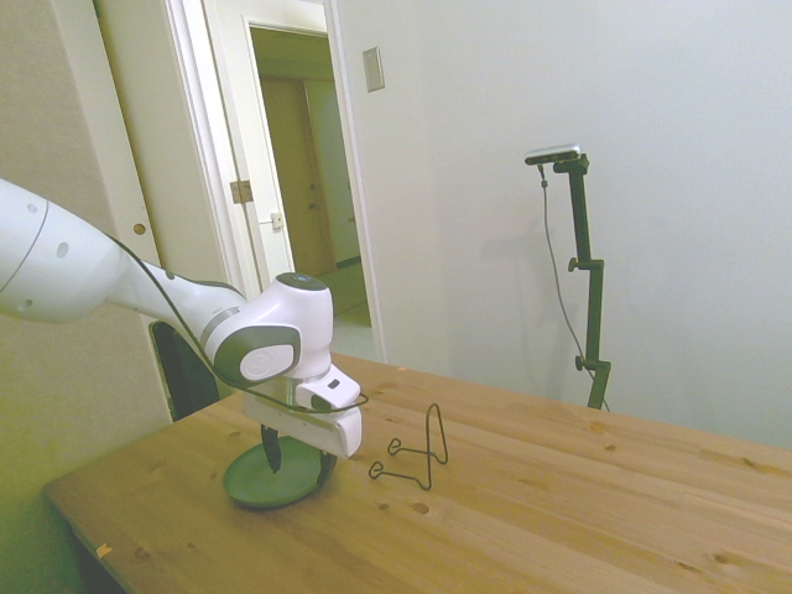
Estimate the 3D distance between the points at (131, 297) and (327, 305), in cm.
23.4
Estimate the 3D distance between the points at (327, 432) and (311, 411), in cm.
4.2
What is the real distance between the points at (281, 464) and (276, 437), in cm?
6.6
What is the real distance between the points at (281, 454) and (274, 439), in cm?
4.5
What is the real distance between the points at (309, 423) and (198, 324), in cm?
21.5
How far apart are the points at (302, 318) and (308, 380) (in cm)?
9.6
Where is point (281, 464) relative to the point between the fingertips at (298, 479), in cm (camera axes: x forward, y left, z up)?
1.7, 3.2, 1.8
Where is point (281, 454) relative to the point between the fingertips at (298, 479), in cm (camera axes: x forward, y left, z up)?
0.9, 3.0, 3.7
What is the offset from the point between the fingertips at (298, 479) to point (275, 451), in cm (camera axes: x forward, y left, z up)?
-1.2, 3.5, 5.0
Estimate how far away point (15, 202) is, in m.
0.400
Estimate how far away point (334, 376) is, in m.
0.699
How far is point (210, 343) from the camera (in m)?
0.583
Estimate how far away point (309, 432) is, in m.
0.711
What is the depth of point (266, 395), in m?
0.727
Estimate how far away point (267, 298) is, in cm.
61.4
